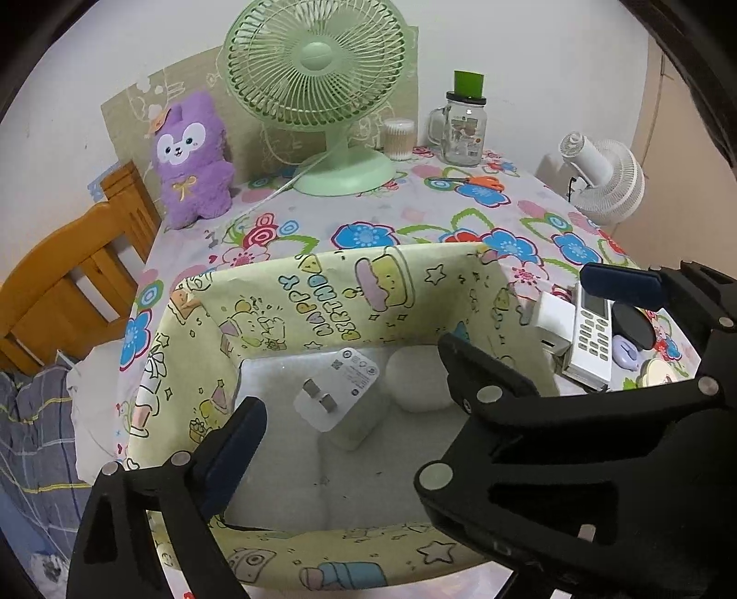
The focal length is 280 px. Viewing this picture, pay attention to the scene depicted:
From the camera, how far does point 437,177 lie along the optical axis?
414 millimetres

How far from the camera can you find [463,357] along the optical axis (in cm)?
9.2

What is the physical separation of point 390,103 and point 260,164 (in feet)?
0.917

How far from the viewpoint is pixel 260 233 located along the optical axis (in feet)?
1.108

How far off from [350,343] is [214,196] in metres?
0.347

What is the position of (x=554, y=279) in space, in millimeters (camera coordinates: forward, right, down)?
(267, 206, -48)

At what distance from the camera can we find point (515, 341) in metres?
0.124

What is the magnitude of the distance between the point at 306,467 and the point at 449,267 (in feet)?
0.515

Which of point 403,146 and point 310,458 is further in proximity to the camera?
point 403,146

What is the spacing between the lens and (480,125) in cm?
37.9

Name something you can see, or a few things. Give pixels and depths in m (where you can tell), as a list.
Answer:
- black disc (634, 325)
- remote (592, 330): 0.197 m
- white plug adapter (343, 392): 0.141 m

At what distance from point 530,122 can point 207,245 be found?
0.808 meters

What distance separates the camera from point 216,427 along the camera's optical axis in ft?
0.503

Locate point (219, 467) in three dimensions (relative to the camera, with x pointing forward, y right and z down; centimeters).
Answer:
(7.0, -4.7, 4.5)

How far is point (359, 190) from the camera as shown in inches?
15.12

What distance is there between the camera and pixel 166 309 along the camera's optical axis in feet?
0.434

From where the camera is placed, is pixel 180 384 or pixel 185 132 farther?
pixel 185 132

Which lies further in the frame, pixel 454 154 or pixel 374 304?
pixel 454 154
